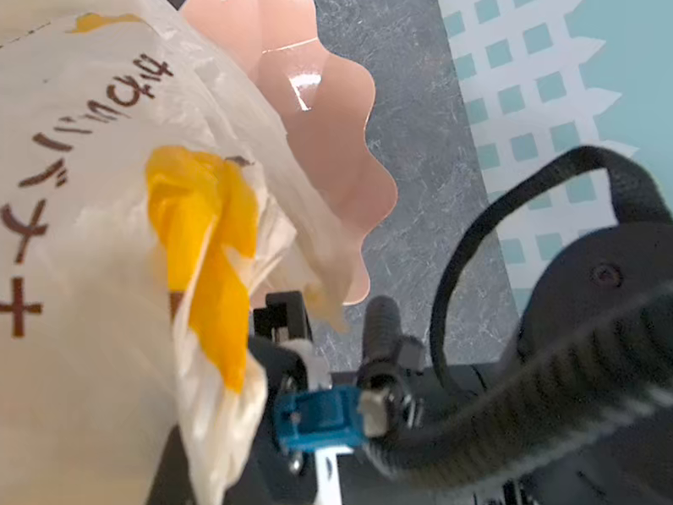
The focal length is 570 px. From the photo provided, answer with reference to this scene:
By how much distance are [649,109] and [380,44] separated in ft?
0.979

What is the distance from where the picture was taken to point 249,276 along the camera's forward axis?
0.080m

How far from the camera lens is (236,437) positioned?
0.276 feet

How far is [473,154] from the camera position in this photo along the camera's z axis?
777 millimetres

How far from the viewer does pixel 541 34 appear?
2.483ft

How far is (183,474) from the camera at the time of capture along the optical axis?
82mm

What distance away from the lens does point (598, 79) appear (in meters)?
0.732

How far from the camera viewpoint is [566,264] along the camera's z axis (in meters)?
0.153

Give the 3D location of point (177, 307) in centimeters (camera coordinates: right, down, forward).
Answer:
(-2.1, 0.7, 7.3)

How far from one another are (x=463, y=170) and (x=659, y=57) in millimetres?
229

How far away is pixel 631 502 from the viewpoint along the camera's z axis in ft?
0.461

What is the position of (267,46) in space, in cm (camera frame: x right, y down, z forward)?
(-5.8, -16.3, 46.2)

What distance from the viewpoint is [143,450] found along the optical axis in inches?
3.94

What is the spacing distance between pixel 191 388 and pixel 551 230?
0.769 m

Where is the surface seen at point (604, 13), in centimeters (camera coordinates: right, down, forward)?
(30.4, -26.5, 71.4)

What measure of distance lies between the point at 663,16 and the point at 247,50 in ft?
1.592

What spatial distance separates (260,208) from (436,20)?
29.43 inches

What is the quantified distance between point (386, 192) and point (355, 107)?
75 mm
